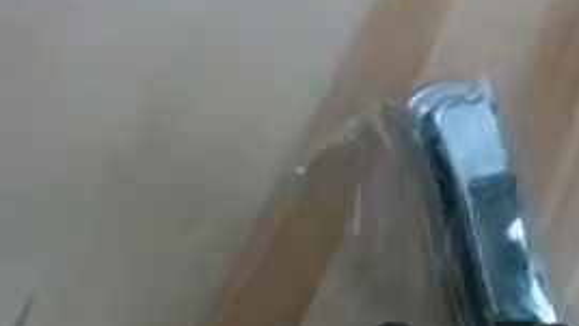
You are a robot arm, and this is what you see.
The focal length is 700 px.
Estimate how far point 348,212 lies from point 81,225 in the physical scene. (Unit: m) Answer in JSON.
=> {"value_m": 0.035}
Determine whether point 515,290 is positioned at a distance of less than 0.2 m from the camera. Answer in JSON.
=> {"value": true}
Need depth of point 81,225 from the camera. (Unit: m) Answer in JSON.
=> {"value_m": 0.091}
